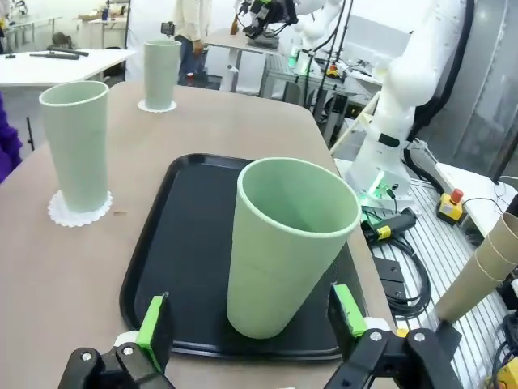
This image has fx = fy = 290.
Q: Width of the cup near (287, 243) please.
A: Maybe 7.1 cm.
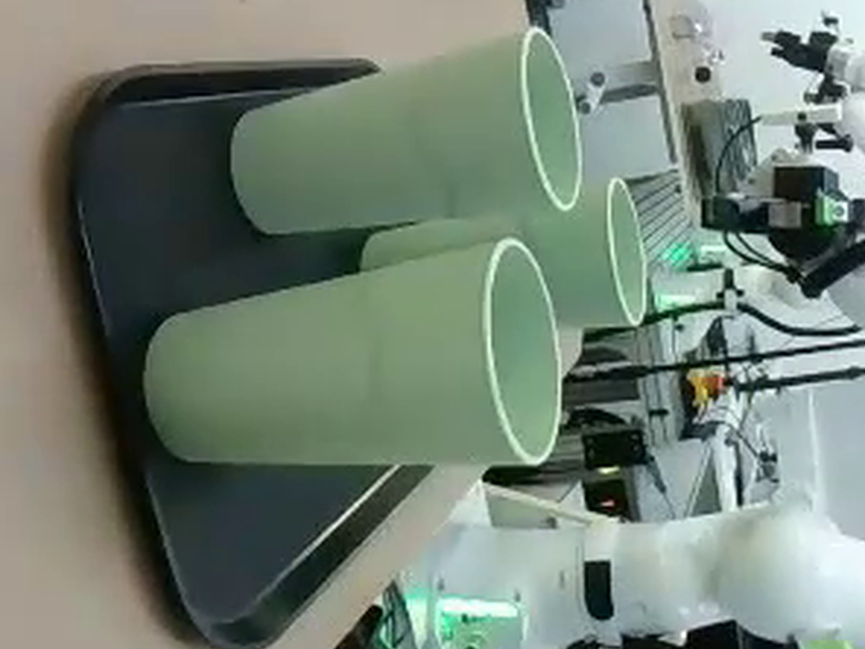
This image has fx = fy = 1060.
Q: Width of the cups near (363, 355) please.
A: Maybe 7.1 cm.
